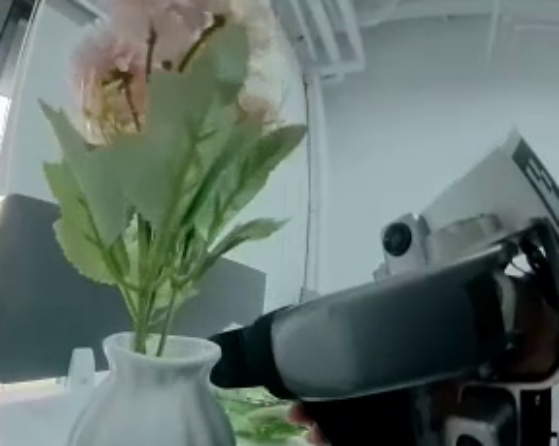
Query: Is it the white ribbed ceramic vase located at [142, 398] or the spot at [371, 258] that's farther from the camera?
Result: the spot at [371, 258]
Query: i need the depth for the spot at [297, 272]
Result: 179.0 cm
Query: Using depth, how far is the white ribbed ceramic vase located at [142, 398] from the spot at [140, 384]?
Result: 0.4 cm
